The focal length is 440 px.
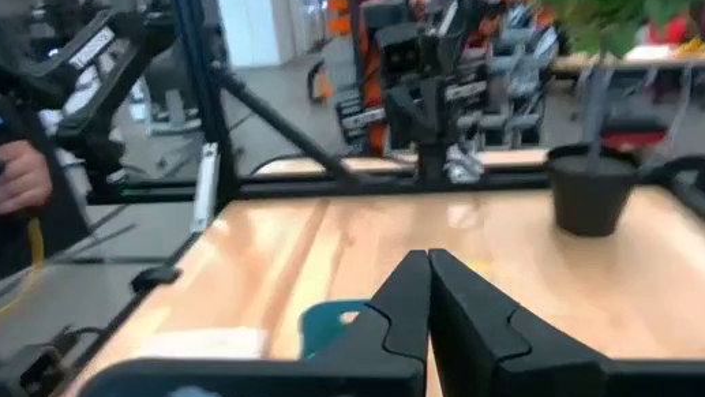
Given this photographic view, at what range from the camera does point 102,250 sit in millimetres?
2302

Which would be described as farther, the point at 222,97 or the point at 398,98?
the point at 222,97

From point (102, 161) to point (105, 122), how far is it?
0.067 meters

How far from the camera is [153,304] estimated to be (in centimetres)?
53.2

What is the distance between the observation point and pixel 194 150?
3067 mm

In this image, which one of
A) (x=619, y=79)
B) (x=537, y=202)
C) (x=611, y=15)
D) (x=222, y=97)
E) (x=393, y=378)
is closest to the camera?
(x=393, y=378)

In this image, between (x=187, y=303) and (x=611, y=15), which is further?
(x=187, y=303)

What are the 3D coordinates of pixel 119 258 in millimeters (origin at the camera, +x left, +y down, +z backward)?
(1101, 283, -2161)

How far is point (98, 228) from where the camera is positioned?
2.535m

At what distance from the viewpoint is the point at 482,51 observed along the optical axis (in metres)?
2.030

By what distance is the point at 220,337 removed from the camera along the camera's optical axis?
0.442 m

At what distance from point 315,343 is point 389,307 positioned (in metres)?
0.353

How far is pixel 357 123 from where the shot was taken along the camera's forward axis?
515mm

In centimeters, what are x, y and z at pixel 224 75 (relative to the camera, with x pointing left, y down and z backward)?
(19.5, -18.8, -68.5)

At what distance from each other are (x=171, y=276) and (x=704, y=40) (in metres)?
2.643

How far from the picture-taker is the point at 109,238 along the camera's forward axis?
2402 mm

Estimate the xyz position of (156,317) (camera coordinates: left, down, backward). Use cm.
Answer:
(21.9, 13.3, -51.0)

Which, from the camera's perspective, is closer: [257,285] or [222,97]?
[257,285]

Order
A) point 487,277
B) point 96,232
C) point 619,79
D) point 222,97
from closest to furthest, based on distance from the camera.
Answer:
1. point 487,277
2. point 222,97
3. point 96,232
4. point 619,79

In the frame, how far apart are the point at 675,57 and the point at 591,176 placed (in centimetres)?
192.9

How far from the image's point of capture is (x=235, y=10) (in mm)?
4614

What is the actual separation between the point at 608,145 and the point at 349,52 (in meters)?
2.070

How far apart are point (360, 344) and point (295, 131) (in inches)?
26.87
